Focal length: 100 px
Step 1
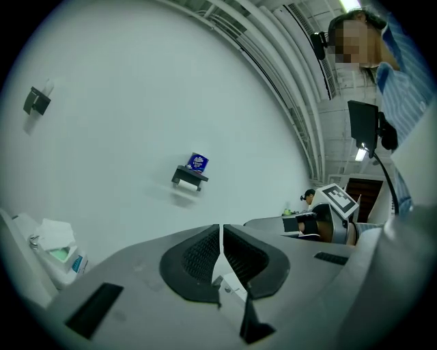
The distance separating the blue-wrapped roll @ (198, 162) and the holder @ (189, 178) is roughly 0.13 meters.
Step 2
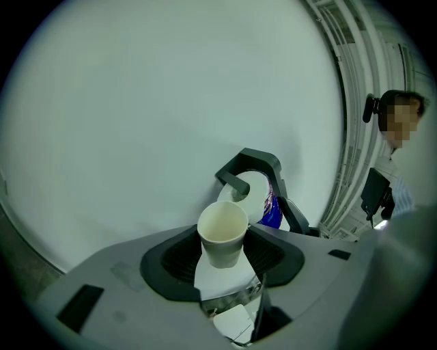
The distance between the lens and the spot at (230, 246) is 0.07 meters.
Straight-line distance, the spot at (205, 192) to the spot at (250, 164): 0.12 meters.
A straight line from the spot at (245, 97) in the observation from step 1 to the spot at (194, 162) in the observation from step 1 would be 0.88 meters long.
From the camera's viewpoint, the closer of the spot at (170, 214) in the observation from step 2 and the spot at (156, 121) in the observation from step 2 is the spot at (156, 121) in the observation from step 2.
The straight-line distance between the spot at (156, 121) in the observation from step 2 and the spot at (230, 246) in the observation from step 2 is 0.21 meters.
